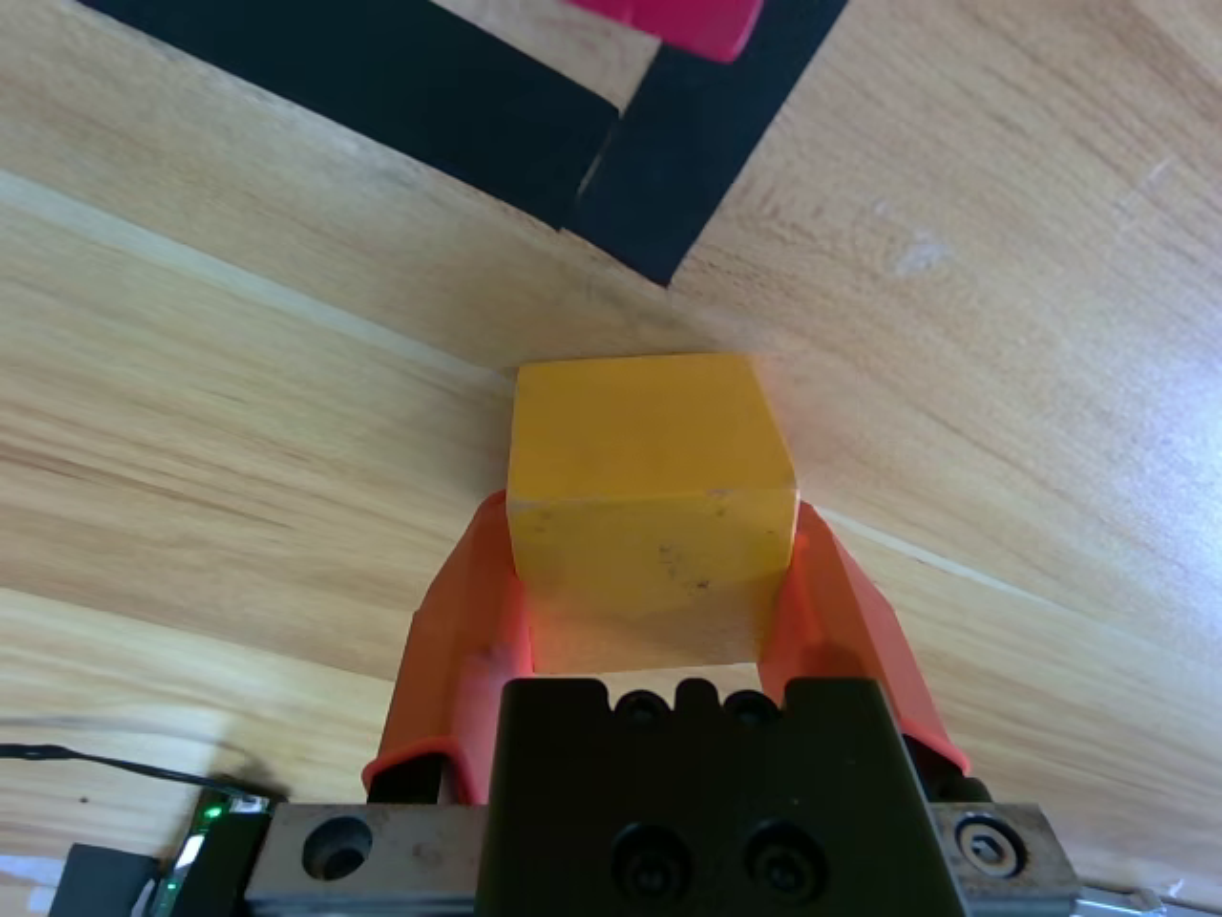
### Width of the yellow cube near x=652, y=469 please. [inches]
1.6 in wide.

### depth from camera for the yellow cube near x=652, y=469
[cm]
Depth: 11.1 cm.

